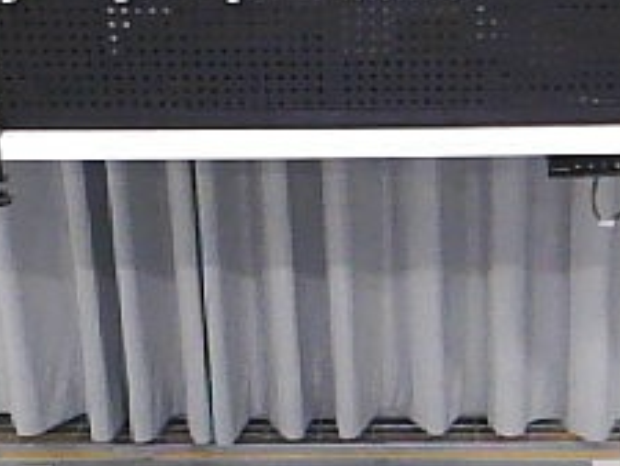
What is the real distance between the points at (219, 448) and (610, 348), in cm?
75.1
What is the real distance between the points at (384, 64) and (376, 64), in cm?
1.1
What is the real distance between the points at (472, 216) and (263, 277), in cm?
39.8
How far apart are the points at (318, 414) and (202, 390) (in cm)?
22.6
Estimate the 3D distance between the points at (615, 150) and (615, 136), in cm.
1.6
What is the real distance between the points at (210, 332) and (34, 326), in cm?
34.8
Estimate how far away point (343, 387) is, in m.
2.57
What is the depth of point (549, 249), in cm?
248.2
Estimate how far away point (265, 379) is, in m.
2.58
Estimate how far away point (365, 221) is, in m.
2.48
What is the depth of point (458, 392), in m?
2.59
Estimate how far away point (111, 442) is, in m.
2.59
